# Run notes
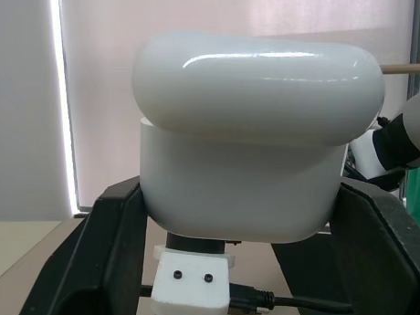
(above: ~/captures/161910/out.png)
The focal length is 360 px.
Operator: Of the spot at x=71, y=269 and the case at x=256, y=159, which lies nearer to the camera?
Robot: The spot at x=71, y=269.
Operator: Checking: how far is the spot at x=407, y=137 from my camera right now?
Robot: 32.1cm.
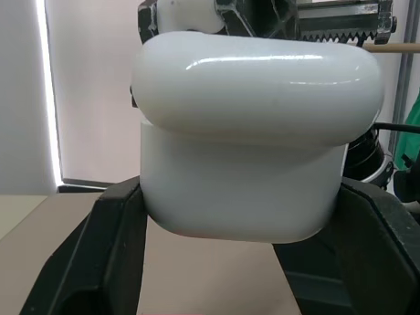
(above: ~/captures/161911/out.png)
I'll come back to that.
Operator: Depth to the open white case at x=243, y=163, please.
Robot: 8.4cm.
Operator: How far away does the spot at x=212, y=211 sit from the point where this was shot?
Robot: 8.8cm.
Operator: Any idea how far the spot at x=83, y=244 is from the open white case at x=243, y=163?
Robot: 3.9cm.
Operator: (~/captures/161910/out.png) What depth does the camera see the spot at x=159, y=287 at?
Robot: 21.6cm.
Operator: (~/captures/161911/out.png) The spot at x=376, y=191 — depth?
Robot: 8.4cm.
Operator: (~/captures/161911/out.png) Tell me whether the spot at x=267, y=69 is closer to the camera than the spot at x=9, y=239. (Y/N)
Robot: Y.
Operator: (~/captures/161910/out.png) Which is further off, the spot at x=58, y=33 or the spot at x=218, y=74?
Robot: The spot at x=58, y=33.
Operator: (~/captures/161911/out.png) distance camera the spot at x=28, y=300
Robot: 6.0cm.
